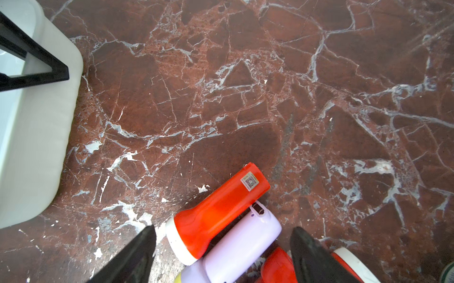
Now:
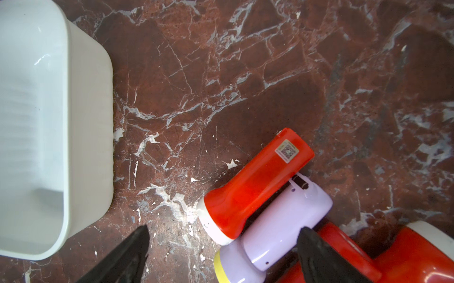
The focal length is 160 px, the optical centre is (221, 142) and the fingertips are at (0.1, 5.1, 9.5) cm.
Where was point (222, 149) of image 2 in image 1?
[196, 174]
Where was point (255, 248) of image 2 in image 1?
[215, 268]
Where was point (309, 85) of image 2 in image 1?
[270, 132]
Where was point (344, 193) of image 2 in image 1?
[292, 223]
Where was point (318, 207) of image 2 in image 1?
[270, 231]
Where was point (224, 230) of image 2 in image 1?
[190, 248]
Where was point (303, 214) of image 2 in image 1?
[259, 237]
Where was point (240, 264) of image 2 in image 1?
out of view
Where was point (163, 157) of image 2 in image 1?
[138, 175]
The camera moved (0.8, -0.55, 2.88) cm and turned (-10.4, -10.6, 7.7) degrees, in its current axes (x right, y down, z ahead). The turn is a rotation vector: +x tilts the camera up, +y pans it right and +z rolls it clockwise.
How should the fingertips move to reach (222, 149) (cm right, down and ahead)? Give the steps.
Same point in image 1: (196, 174)
Lens distortion: small
Without the rotation = (196, 174) rotated by (10.4, 10.6, -7.7) degrees = (228, 145)
Shift in x = 228 - 222 = 6 px, too small to triangulate
Depth by eye ≈ 18.6 cm
Right of the camera = (x - centre x) × depth / focal length = (222 - 221) × 18.6 / 160 = 0.1 cm
Down from the camera = (y - centre y) × depth / focal length = (149 - 142) × 18.6 / 160 = 0.8 cm
From the fingertips = (right, down, depth) - fingertips = (0.1, 0.8, 18.6) - (0.1, 5.1, 9.5) = (0.0, -4.3, 9.1) cm
Would the fingertips close on that exact spot? no
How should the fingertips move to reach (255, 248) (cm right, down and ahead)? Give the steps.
Same point in image 1: (215, 268)
Lens distortion: small
Without the rotation = (215, 268) rotated by (10.4, 10.6, -7.7) degrees = (257, 226)
Shift in y = 226 - 248 = -22 px
Pixels from centre = 226 - 142 = 84 px
Depth = (focal length × move down - pixels from centre × move ahead) / shift = (160 × (-0.55) - 84 × 2.88) / (-22) = (-88 - 241.92) / (-22) = -329.92 / (-22) = 15.0 cm
Right of the camera ≈ 3.1 cm
Down from the camera ≈ 9.3 cm
From the fingertips = (right, down, depth) - fingertips = (3.1, 9.3, 15.0) - (0.1, 5.1, 9.5) = (3.0, 4.2, 5.5) cm
Would the fingertips close on that exact spot? no
